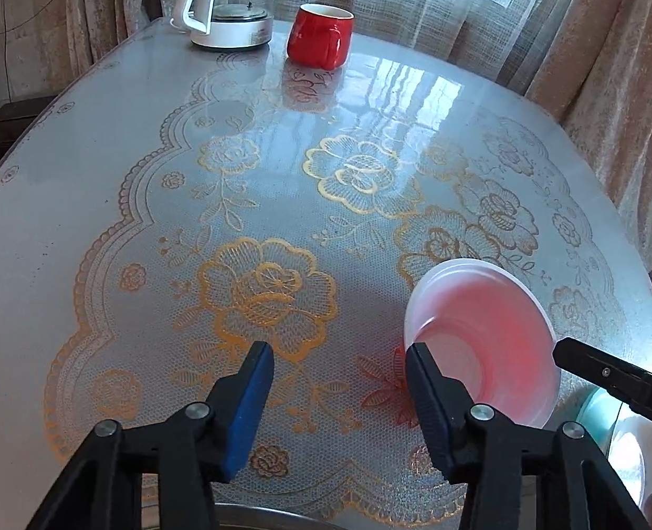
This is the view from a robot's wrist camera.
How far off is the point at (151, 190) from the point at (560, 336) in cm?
38.8

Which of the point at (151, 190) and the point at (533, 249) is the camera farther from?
point at (533, 249)

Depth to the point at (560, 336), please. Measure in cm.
24.2

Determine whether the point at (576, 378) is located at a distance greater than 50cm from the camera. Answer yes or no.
no

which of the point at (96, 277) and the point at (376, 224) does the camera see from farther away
point at (376, 224)

